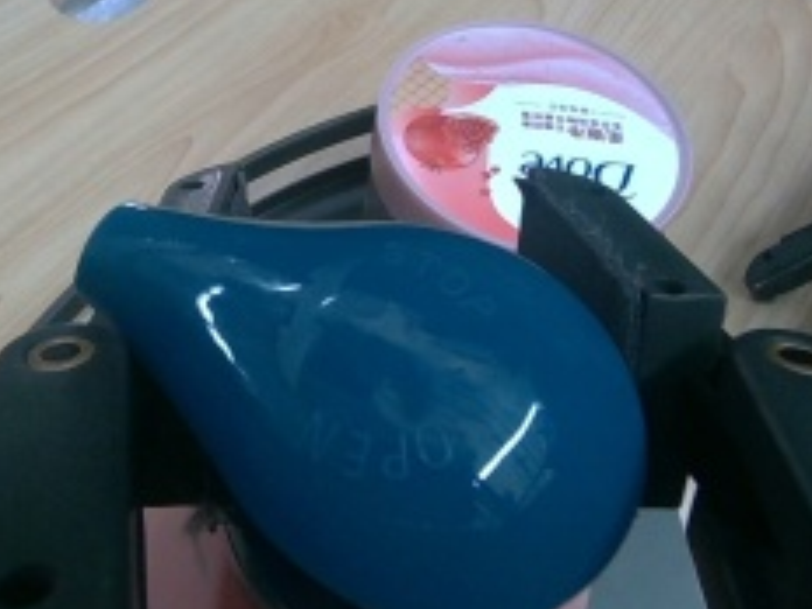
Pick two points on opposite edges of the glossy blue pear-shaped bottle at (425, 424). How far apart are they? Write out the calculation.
Real size: about 4.5 cm
Endpoints: (181, 408), (642, 439)
Size in the image = sqrt((642 - 181)^2 + (439 - 408)^2) = 462 px
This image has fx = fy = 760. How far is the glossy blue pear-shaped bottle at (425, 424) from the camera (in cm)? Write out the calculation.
Depth = focal length * real size / size in the image = 760 * 4.5 / 462 = 7.4 cm
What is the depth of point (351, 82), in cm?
34.2
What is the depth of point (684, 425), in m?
0.080
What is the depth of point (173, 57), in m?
0.345
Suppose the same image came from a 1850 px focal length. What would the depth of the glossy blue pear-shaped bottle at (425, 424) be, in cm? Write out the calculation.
Depth = focal length * real size / size in the image = 1850 * 4.5 / 462 = 18.0 cm
